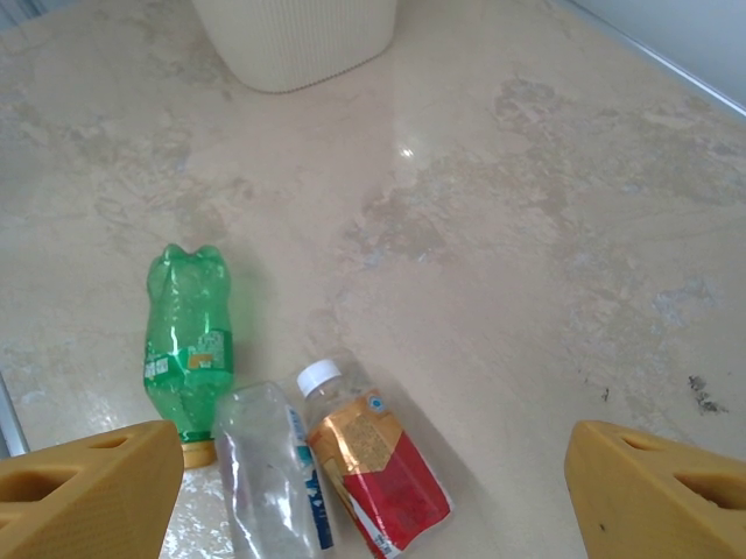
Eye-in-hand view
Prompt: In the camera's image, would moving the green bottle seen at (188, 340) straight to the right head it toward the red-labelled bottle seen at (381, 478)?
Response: yes

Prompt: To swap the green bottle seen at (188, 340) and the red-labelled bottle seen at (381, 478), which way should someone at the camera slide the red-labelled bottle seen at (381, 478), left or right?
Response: left

